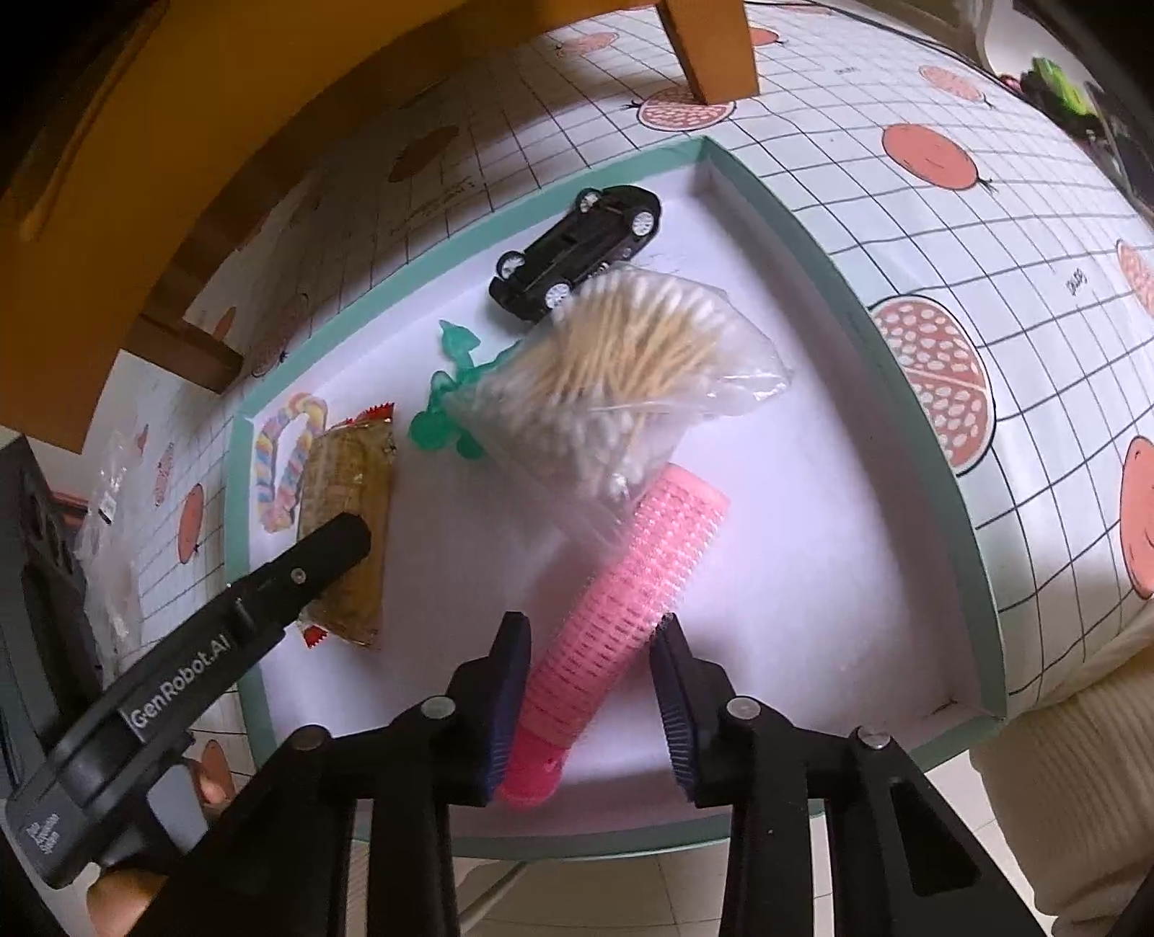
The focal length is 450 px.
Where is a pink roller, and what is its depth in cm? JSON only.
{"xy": [619, 610], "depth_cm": 10.9}
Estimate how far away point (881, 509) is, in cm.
11.2
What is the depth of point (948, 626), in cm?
9.5
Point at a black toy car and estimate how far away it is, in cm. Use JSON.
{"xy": [611, 223], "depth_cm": 13.5}
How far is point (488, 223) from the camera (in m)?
0.158
